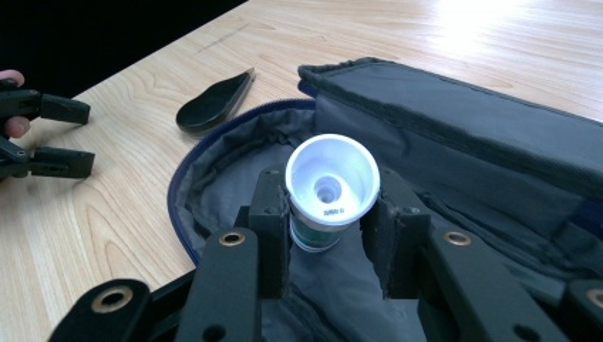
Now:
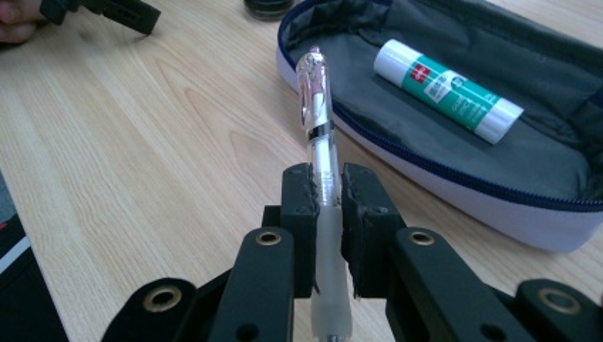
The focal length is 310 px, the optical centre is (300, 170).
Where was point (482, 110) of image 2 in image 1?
hidden
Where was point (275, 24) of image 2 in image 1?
hidden
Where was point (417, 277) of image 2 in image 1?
on the gripper
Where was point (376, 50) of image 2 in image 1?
hidden
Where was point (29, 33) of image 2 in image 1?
out of view
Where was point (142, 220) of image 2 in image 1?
out of view
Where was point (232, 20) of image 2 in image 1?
[169, 144]
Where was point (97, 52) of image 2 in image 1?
[36, 205]
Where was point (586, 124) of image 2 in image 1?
[578, 251]
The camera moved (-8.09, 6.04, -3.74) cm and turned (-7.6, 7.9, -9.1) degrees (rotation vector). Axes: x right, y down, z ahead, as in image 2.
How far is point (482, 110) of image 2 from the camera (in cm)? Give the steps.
Same point in image 1: hidden, so can't triangulate
Estimated depth ≈ 18.3 cm
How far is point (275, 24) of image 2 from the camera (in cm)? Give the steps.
Same point in image 1: hidden, so can't triangulate
Estimated depth ≈ 28.1 cm
